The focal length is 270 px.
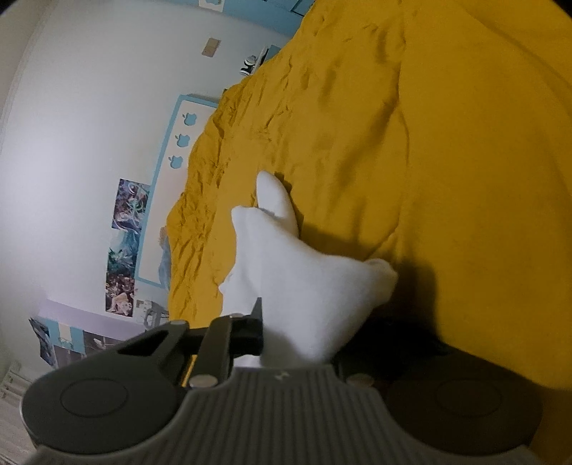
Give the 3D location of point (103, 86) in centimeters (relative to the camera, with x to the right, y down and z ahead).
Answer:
(-139.8, -120.3, 145.2)

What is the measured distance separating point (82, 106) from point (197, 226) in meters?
1.47

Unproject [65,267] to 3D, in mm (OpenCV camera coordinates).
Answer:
(-2087, 247, 1909)

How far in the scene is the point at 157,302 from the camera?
227.9 cm

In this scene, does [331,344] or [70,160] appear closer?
[331,344]

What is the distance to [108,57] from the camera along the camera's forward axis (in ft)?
4.42

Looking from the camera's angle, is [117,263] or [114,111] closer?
[114,111]

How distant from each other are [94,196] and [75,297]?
3.533ft

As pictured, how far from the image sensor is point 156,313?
2143 millimetres

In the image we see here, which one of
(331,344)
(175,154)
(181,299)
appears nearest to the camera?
(331,344)

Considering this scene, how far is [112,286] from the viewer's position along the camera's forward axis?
6.971 ft

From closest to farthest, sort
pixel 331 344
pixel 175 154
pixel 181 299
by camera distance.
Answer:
pixel 331 344 → pixel 181 299 → pixel 175 154

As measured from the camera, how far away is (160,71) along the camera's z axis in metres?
1.54

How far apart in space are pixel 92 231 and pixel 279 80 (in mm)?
2229

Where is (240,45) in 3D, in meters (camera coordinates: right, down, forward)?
(-0.326, -1.469, 1.584)

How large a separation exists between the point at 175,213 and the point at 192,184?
0.24m

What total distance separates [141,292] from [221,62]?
209.2 centimetres

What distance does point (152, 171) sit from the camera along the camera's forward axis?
6.104ft

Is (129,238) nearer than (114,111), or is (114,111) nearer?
(114,111)

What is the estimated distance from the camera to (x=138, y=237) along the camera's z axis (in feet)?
6.70

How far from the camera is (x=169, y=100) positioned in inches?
65.59

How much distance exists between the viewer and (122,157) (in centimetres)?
175.0

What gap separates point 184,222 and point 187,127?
0.74 m
